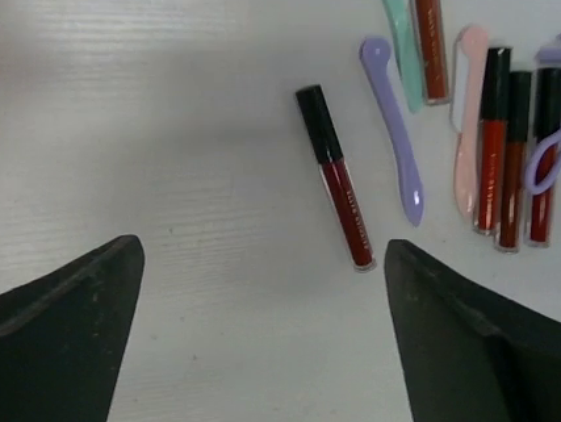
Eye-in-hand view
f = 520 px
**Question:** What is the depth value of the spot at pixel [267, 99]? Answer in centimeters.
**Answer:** about 25.1 centimeters

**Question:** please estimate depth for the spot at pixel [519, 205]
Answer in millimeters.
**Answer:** about 289 millimeters

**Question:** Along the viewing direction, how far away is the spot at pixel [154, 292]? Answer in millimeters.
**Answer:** about 267 millimeters

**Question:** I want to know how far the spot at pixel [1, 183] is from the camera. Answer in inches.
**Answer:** about 9.3 inches

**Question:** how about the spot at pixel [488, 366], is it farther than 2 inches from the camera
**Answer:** yes

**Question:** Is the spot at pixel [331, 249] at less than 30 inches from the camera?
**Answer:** yes

